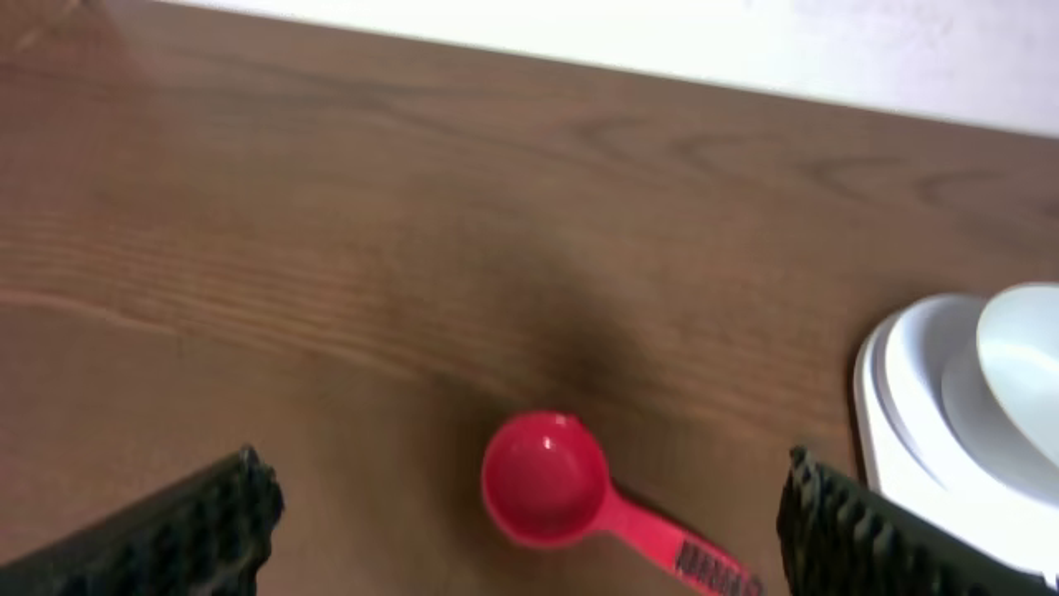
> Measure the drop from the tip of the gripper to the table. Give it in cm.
20.6
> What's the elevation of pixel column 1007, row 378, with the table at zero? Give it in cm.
4.1
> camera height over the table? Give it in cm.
30.3
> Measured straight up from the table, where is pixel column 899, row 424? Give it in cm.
3.2
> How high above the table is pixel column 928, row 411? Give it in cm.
3.7
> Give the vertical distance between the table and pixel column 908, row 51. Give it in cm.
5.8
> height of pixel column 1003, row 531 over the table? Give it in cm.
2.4
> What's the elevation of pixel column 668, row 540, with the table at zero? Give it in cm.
1.5
